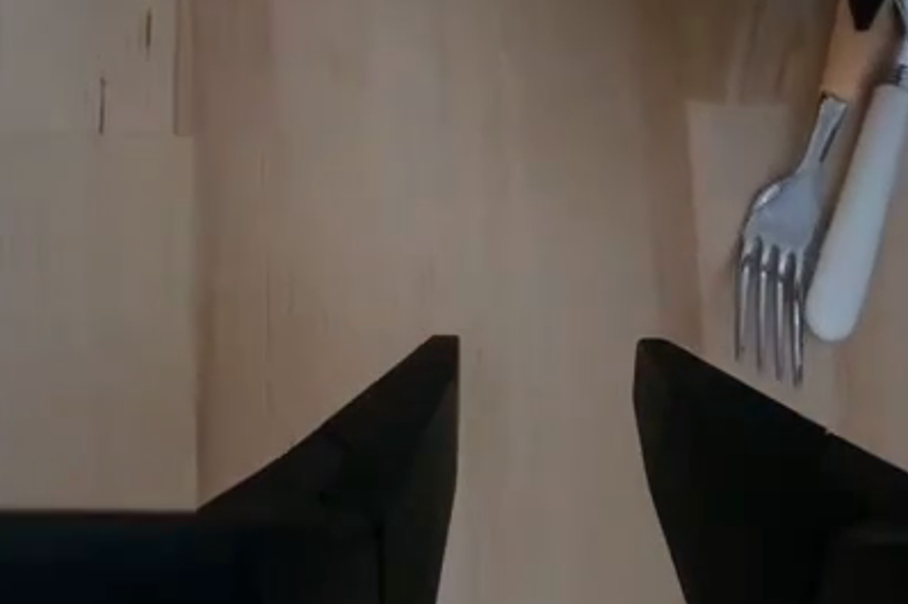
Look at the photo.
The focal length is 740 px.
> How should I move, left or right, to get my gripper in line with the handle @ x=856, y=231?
Should be right.
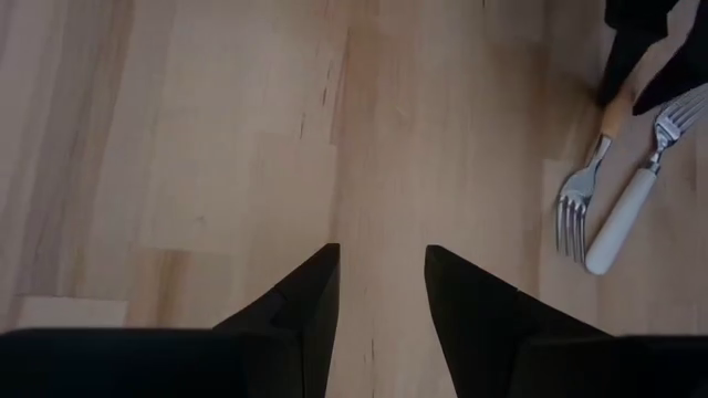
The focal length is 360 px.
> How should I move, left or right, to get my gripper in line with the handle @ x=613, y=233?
Should be right.
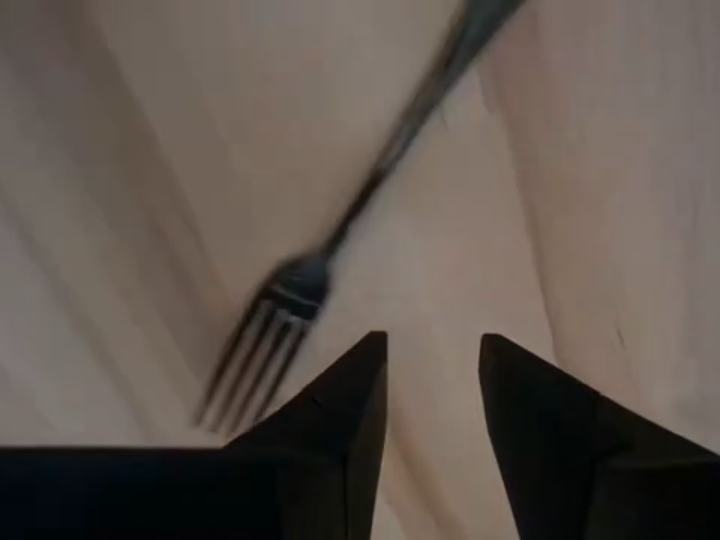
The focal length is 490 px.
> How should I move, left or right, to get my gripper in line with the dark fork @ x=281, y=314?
Should be left.
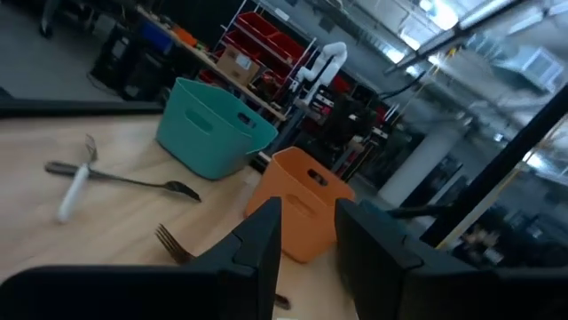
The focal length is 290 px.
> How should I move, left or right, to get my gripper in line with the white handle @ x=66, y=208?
Should be left.
